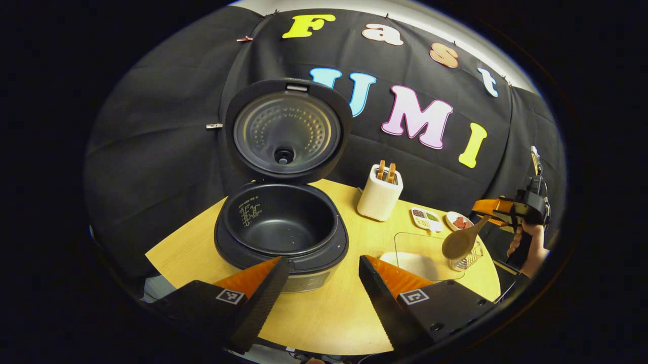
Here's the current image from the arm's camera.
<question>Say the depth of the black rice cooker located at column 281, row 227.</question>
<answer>380 mm</answer>
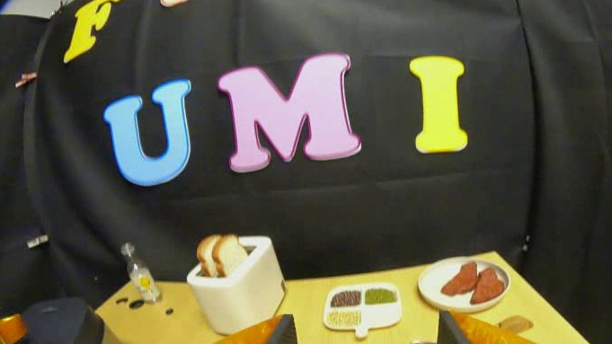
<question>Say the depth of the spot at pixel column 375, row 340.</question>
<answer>421 mm</answer>
